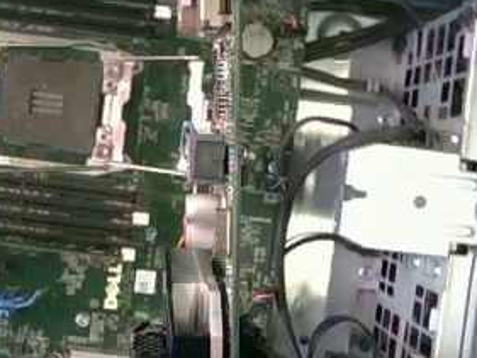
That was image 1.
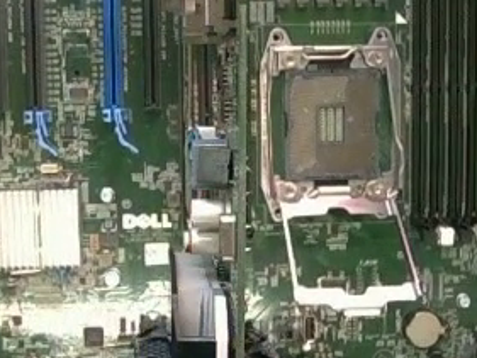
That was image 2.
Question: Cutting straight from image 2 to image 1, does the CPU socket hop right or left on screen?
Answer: left

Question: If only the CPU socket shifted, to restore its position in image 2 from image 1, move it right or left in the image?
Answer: right

